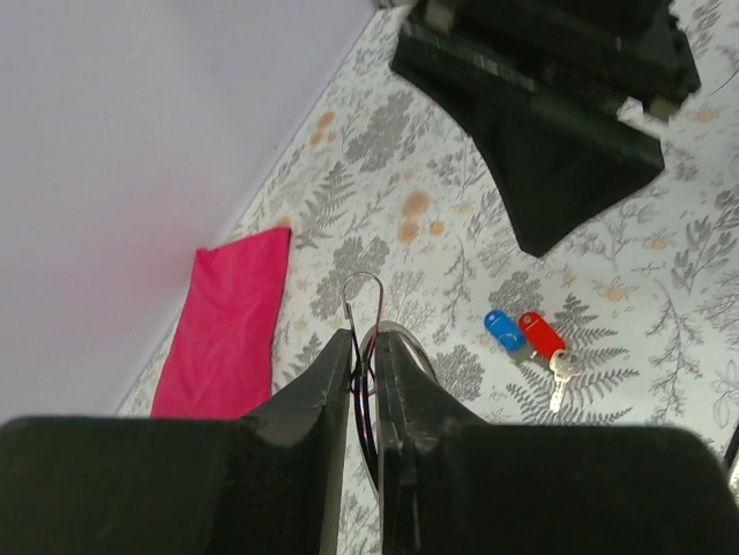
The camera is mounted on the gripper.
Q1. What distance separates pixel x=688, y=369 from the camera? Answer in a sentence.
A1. The camera sees pixel x=688, y=369 at a depth of 33.6cm.

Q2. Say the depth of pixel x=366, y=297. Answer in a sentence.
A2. In camera coordinates, pixel x=366, y=297 has a depth of 54.2cm.

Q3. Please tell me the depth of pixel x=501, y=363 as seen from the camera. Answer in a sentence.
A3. Looking through the camera, pixel x=501, y=363 is about 41.7cm away.

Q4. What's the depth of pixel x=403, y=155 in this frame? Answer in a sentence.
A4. In this image, the depth of pixel x=403, y=155 is roughly 61.9cm.

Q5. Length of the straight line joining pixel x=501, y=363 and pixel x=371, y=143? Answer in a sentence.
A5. Pixel x=501, y=363 and pixel x=371, y=143 sit about 39.9cm from each other.

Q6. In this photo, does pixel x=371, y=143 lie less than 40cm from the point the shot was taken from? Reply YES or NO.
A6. NO

